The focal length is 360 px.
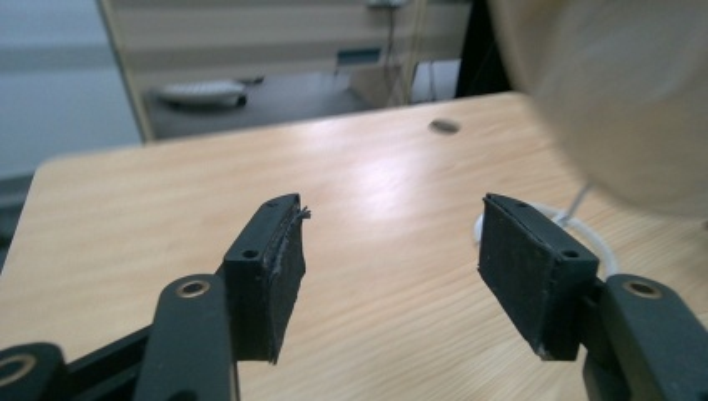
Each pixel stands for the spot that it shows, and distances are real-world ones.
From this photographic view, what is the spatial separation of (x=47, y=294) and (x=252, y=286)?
1.047 ft

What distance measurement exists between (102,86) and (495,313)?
1370mm

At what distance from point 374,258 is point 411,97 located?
5.248 feet

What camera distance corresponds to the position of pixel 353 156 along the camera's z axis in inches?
19.50

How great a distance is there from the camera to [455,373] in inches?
10.44

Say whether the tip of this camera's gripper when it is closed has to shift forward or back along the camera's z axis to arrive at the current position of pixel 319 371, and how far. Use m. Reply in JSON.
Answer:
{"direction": "forward", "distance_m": 0.148}

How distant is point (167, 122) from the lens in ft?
5.62

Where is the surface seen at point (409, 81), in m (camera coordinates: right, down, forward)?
(0.260, -0.561, 1.697)

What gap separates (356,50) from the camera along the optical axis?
152.6 cm

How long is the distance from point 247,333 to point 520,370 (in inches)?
10.41

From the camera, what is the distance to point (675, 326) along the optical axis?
0.06 metres

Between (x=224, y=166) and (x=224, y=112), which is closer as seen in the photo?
(x=224, y=166)

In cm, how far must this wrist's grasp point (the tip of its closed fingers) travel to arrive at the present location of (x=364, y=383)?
19.1

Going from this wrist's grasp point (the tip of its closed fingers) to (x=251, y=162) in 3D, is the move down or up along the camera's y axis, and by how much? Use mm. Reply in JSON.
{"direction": "up", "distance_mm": 50}

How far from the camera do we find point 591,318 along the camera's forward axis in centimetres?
6.7

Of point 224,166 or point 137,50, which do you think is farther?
point 137,50

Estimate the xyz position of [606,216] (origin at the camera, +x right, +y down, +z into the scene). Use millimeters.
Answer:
(303, 19, 432)

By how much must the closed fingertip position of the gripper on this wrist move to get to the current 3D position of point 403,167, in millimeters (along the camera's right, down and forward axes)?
(55, -45, 369)

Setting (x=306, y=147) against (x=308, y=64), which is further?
(x=308, y=64)

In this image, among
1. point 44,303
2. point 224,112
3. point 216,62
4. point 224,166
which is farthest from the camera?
point 224,112

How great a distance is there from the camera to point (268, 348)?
7.5 centimetres

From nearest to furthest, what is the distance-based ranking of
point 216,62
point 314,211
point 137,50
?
point 314,211
point 137,50
point 216,62

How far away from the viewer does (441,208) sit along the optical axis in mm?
420

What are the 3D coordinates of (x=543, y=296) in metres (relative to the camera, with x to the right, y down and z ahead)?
(0.038, 0.019, 0.073)

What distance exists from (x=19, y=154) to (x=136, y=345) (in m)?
1.55

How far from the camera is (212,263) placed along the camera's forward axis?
1.076 feet

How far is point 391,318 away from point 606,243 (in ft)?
0.88
